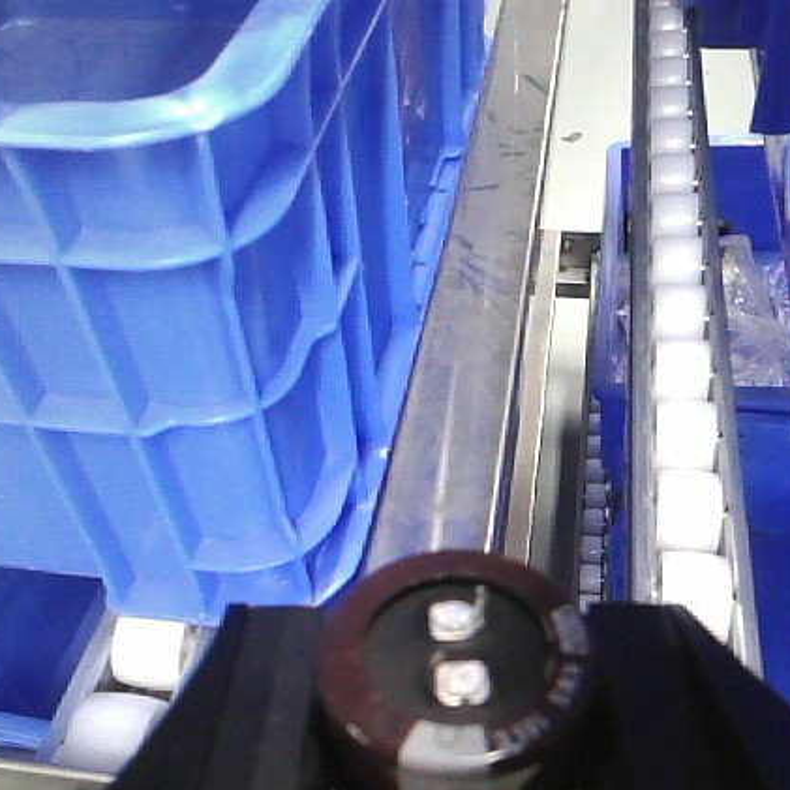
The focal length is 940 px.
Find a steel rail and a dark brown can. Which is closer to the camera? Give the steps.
Steel rail: pixel (466, 355), depth ≈ 33.9 cm
Dark brown can: pixel (458, 674), depth ≈ 9.4 cm
Comparison: 9.4 < 33.9
Closer: dark brown can
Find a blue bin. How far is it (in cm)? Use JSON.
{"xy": [136, 280], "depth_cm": 19.1}
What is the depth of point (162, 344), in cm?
20.5
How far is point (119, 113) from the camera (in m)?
0.16
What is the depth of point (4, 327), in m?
0.20
